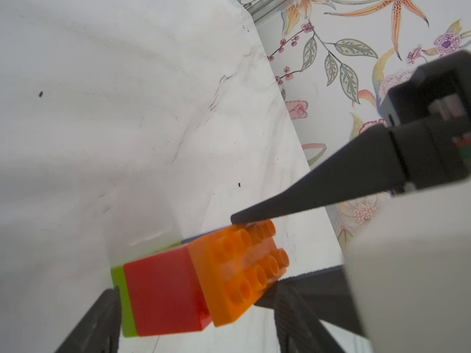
Query: Sideways direction to move the gripper toward the green brick located at x=117, y=276?
Result: Left
Query: quick one: does the green brick located at x=117, y=276 move right or left to get to the orange lego brick located at x=238, y=259?
Result: Right
Query: would the gripper's fingertips end up beyond the orange lego brick located at x=238, y=259 after going 50 mm forward? Return a boolean.
Result: True
